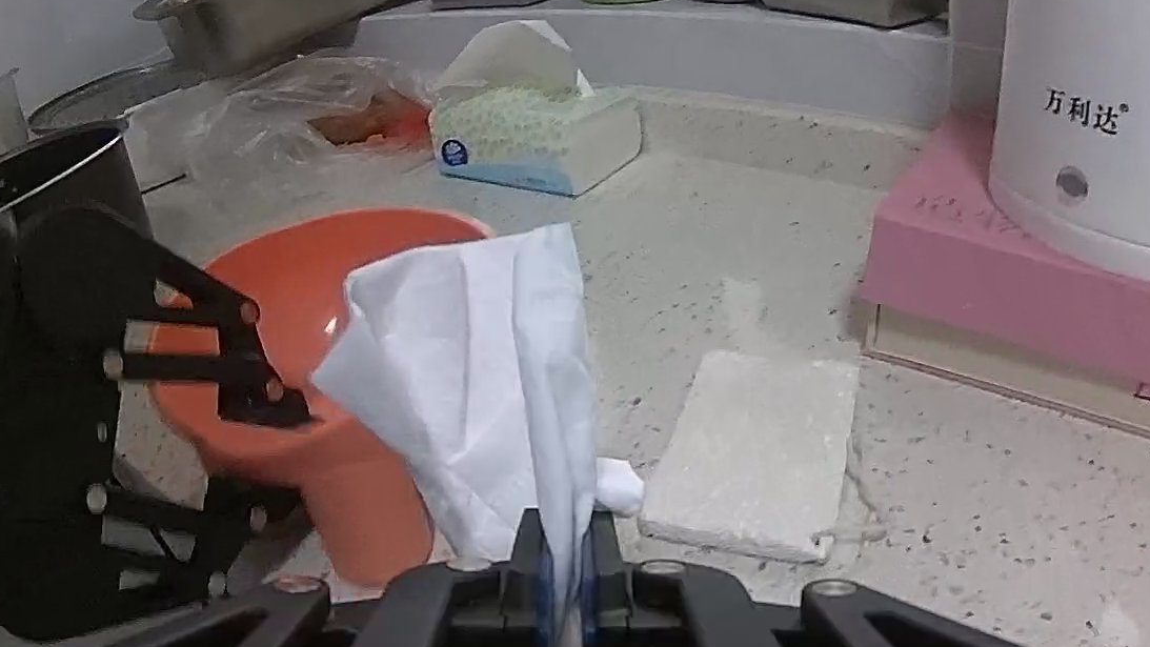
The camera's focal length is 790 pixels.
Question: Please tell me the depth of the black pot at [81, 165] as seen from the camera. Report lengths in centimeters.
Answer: 39.4 cm

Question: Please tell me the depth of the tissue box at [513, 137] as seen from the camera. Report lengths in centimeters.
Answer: 51.2 cm

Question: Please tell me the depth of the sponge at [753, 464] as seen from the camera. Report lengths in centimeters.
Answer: 27.8 cm

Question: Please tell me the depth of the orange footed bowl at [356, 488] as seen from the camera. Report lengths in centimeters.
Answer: 23.6 cm

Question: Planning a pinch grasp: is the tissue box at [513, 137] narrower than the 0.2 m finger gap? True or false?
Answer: true

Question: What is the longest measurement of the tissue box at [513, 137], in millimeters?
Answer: 150 mm

